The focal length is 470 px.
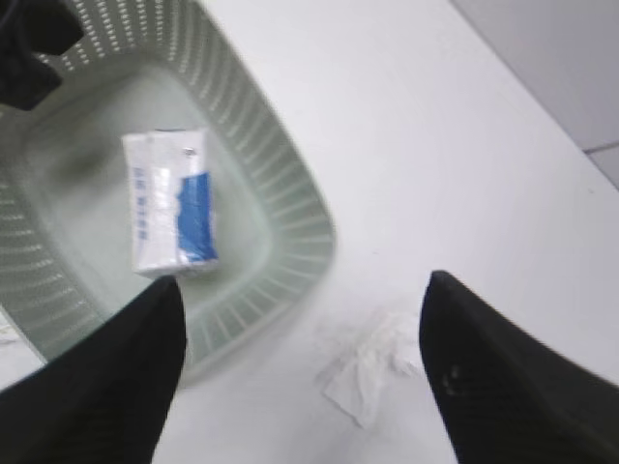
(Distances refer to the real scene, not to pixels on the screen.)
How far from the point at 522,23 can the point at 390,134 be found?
133mm

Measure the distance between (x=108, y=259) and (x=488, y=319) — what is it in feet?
1.041

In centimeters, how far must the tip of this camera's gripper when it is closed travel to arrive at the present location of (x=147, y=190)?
18.7

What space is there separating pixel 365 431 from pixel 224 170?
23.0 centimetres

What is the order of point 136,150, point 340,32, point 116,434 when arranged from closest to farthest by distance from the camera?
point 116,434 < point 136,150 < point 340,32

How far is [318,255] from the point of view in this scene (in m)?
0.373

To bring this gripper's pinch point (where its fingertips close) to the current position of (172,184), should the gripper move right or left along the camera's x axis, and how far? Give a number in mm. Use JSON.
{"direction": "left", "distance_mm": 80}

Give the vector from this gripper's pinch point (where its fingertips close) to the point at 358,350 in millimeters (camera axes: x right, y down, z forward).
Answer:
(37, 80, 247)

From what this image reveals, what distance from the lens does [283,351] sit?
36.6cm

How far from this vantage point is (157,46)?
34.9 centimetres

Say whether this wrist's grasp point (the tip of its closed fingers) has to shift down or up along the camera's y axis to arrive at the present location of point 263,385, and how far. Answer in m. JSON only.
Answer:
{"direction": "down", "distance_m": 0.105}

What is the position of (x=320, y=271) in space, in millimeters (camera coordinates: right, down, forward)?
(7, 45, 373)

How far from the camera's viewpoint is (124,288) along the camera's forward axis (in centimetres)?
35.2

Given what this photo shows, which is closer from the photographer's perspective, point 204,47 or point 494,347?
point 494,347

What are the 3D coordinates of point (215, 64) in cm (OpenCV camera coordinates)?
(-7.0, -11.0, 34.8)

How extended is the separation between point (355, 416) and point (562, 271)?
0.688ft

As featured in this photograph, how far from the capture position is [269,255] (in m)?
0.368

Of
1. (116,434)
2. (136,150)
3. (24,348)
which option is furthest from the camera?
(24,348)

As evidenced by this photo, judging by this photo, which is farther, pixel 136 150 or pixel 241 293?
pixel 241 293

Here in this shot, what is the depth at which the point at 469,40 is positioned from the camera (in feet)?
1.308

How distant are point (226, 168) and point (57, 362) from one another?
292mm

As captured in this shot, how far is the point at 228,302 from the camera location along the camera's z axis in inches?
14.25

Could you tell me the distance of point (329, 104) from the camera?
38.0cm

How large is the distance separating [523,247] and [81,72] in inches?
14.45

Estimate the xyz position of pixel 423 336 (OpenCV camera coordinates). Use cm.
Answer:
(2.8, 3.1, 12.1)

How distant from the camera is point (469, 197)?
39.3cm
